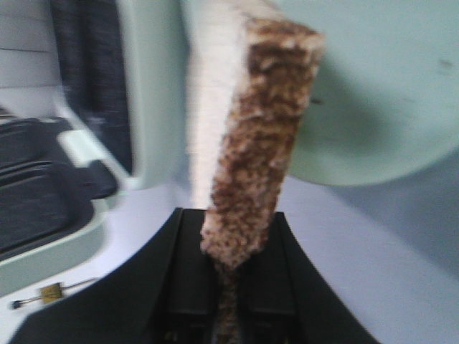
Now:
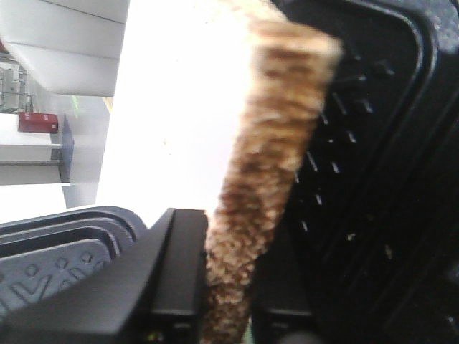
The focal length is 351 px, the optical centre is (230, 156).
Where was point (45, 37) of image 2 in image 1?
[11, 79]
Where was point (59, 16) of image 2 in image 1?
[18, 60]
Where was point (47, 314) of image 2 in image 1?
on the gripper
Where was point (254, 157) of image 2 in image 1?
moved
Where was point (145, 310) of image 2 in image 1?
on the gripper
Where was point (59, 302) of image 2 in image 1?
on the gripper
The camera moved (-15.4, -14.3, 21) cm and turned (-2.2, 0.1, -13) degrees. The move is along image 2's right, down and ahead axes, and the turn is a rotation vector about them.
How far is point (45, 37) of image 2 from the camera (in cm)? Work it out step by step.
Same point in image 1: (11, 79)
Lens distortion: small
Corrected for the turn = (11, 79) rotated by (2.2, -0.1, 13) degrees = (32, 17)
Shift in y = 17 - 37 = -20 px
Pixels from centre = 17 - 156 = -139 px
Depth = (focal length * move down - pixels from centre * move ahead) / shift = (351 * (-14.3) - (-139) * 21) / (-20) = (-5019.3 - (-2919)) / (-20) = -2100.3 / (-20) = 105.0 cm
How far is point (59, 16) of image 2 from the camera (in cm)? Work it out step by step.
Same point in image 1: (18, 60)
Lens distortion: small
Corrected for the turn = (18, 60) rotated by (2.2, -0.1, 13) degrees = (43, -1)
Shift in y = -1 - 16 = -17 px
Pixels from centre = -1 - 156 = -157 px
Depth = (focal length * move down - pixels from centre * move ahead) / shift = (351 * (-14.3) - (-157) * 21) / (-17) = (-5019.3 - (-3297)) / (-17) = -1722.3 / (-17) = 101.3 cm
